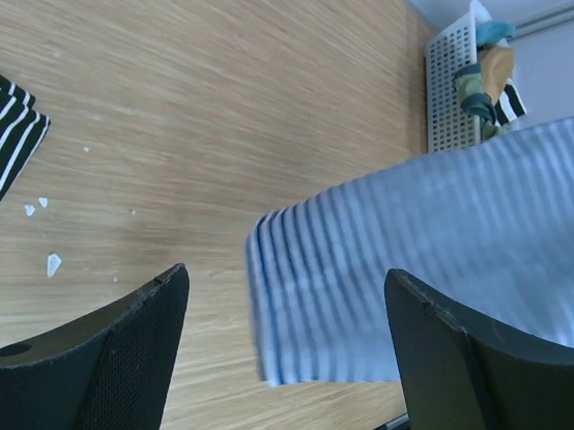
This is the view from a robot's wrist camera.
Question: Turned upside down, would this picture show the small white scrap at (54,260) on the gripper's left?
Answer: No

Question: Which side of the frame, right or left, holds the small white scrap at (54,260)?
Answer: Left

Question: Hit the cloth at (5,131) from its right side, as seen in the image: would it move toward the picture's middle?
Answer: No

